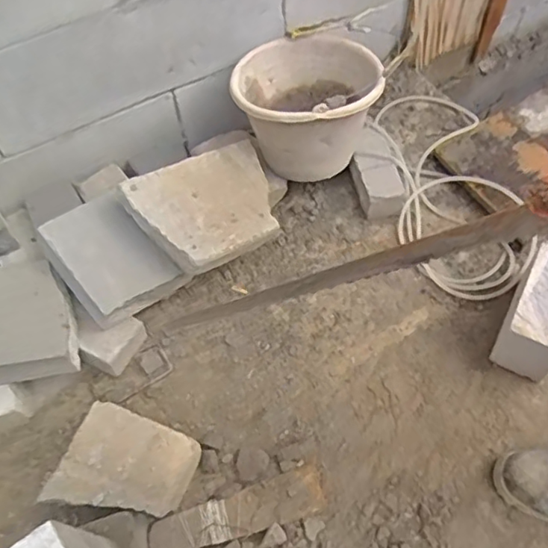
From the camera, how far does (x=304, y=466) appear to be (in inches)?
37.47

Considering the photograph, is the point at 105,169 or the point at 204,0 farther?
the point at 105,169

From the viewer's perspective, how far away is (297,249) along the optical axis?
1.215 meters

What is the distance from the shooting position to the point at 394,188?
1216 millimetres

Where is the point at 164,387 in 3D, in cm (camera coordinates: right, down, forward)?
(-20.8, 21.6, 106.1)

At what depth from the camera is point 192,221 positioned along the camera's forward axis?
1041mm

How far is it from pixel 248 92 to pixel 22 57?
435 mm

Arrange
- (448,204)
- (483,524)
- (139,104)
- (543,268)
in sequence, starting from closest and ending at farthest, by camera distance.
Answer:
1. (483,524)
2. (543,268)
3. (139,104)
4. (448,204)

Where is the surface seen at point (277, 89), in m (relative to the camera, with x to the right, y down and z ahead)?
(0.008, -0.405, 1.234)

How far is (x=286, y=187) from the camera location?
1.235 metres

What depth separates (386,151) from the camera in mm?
1266

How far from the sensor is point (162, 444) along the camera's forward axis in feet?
3.039

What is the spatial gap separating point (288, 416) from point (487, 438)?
1.197 ft

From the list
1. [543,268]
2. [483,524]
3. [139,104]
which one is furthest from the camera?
[139,104]

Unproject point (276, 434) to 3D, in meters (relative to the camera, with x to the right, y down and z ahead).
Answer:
(0.005, 0.291, 1.002)

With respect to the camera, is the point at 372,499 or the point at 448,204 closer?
the point at 372,499

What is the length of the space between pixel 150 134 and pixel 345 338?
0.616 meters

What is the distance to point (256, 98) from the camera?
1215 mm

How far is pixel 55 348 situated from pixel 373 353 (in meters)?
0.590

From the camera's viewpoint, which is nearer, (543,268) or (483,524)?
(483,524)

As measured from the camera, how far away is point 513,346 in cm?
107.6

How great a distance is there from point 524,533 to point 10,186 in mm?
1162

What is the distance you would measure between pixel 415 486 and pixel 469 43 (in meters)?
1.238
